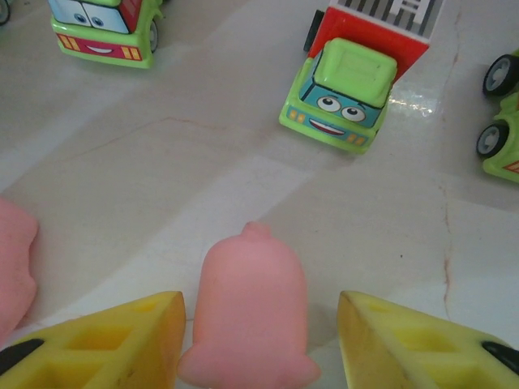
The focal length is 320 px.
**If the photo is revealed on screen with a downward wipe, which of the green car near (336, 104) or the pink toy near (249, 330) shows up first?**
the green car

**If the pink toy and the green car traded places, would the pink toy end up to the left or right of the green car?**
right

**Horizontally in the camera view, the space between the pink toy and the green car lies on which side of the green car, left or right?**
left

